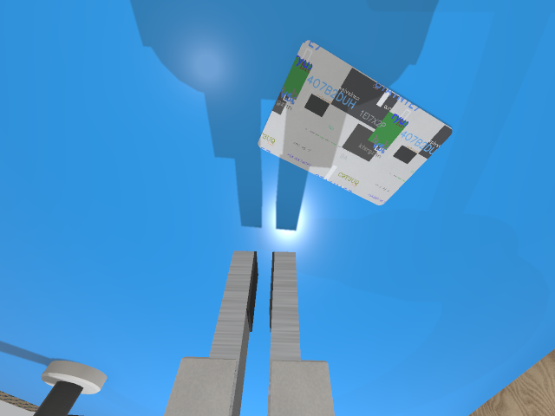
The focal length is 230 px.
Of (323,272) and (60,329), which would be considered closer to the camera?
(323,272)

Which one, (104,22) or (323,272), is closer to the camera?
(104,22)

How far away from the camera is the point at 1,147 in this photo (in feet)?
0.466

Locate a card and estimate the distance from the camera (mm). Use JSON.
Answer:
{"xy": [349, 126], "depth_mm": 118}

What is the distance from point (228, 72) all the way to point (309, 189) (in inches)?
2.98

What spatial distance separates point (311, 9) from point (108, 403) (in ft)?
2.521

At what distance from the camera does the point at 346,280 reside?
0.193 m

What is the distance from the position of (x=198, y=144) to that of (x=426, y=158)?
0.413 feet

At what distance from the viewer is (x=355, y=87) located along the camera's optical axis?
107 mm

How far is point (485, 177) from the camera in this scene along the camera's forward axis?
0.129m

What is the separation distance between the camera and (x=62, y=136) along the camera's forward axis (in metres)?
0.134

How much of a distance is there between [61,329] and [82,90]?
1.091 feet

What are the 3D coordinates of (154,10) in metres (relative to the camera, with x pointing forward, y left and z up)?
(0.097, 0.052, 0.083)

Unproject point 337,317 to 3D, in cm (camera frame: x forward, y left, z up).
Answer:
(22.8, -6.0, -10.9)

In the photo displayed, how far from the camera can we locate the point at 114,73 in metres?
0.112

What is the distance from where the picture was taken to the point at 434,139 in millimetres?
118

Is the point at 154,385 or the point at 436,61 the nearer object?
the point at 436,61

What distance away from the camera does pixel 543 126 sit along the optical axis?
11.2 cm
